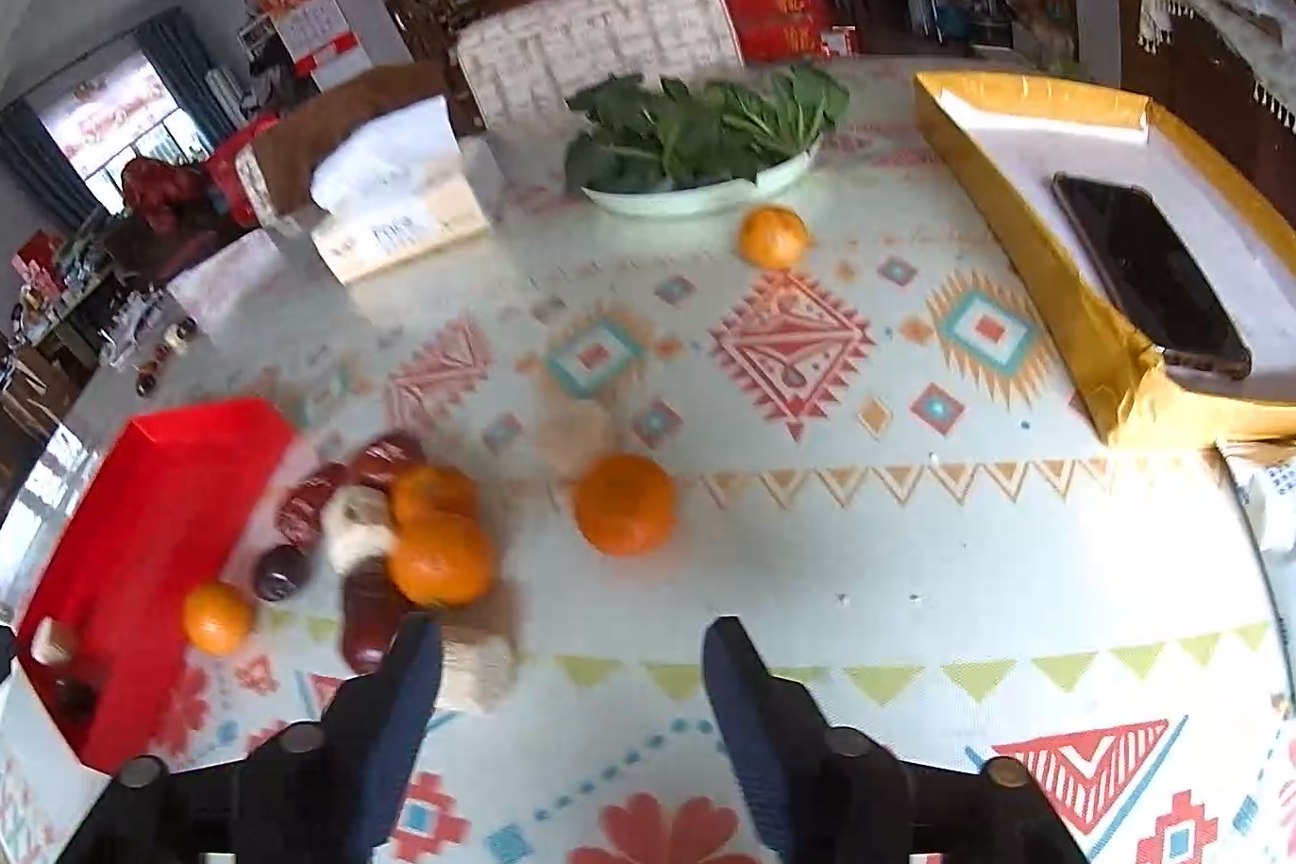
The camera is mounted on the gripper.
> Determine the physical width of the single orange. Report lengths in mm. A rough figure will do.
Around 36 mm
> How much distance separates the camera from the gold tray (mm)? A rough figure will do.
Around 209 mm
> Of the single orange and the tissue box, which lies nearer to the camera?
The single orange
